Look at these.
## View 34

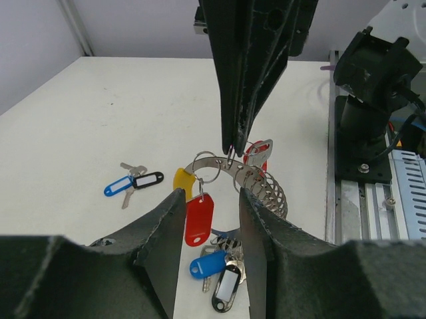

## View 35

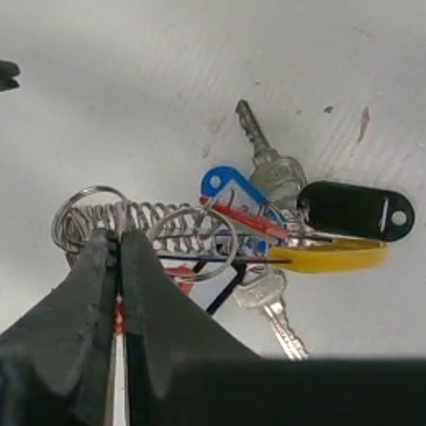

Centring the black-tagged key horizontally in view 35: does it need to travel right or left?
left
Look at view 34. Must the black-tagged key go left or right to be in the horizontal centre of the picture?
right
